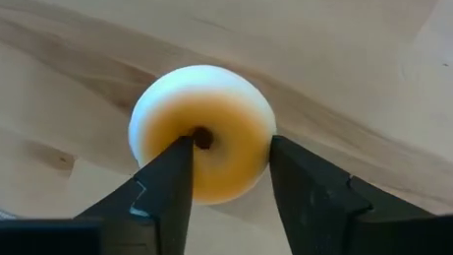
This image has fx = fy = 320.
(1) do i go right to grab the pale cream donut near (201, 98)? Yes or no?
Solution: no
